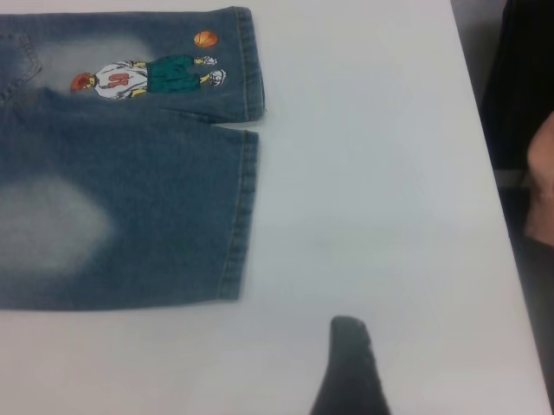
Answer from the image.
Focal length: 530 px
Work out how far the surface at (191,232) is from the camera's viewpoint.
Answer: 0.474m.
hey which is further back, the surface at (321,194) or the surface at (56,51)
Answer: The surface at (56,51).
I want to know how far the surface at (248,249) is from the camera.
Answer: 0.466m.
